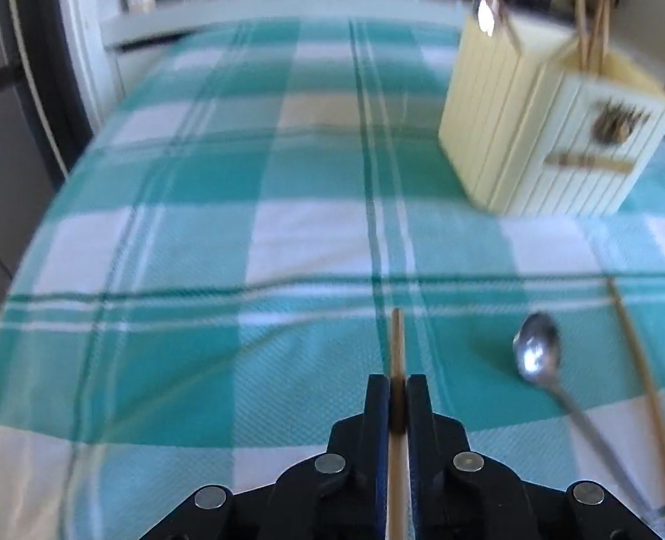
Input: camera to the spot at pixel (x=561, y=477) longer than camera to the spot at pixel (x=234, y=135)? True or false?
Output: False
Input: what depth is the spot at pixel (x=514, y=5) at
Output: Approximately 0.60 m
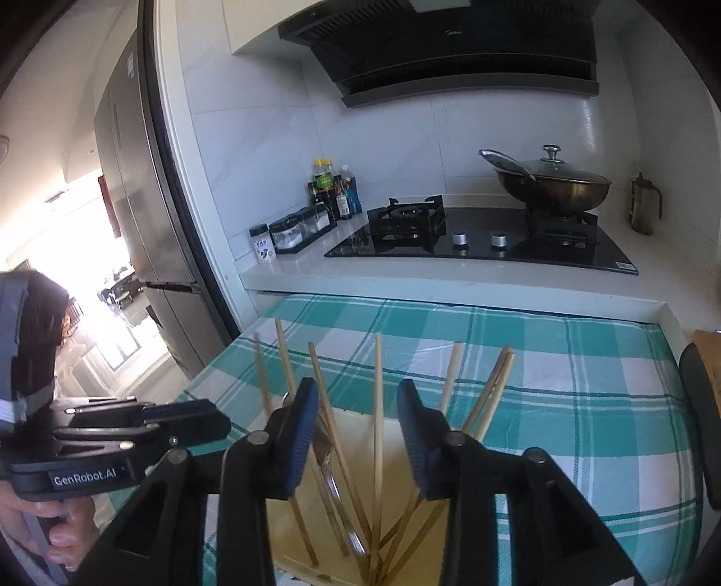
Input: camera to the spot at pixel (x=142, y=275) longer than camera to the spot at pixel (x=371, y=340)? True or false?
Output: True
Input: what depth is the spot at pixel (x=528, y=372) at
Output: Approximately 0.32 m
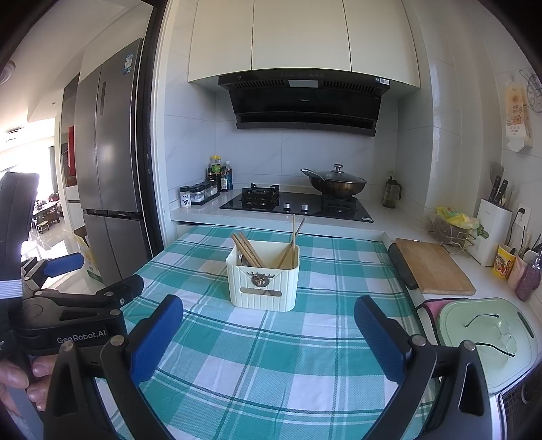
Input: camera to the spot at pixel (x=433, y=169) longer than camera to the spot at pixel (x=136, y=264)? True or false?
Output: False
Input: what depth is the spot at pixel (x=135, y=194) at
Output: Approximately 0.93 m
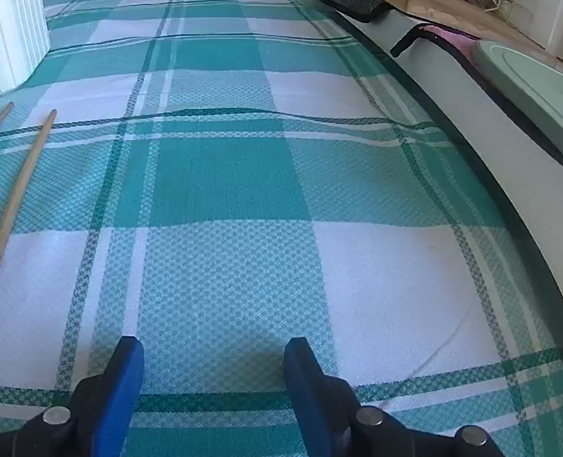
Input: camera to the spot at pixel (x=200, y=45) longer than camera to the spot at pixel (x=189, y=187)? True or false?
Output: True
Input: what depth is the spot at pixel (x=397, y=77) at
Output: Approximately 0.29 m
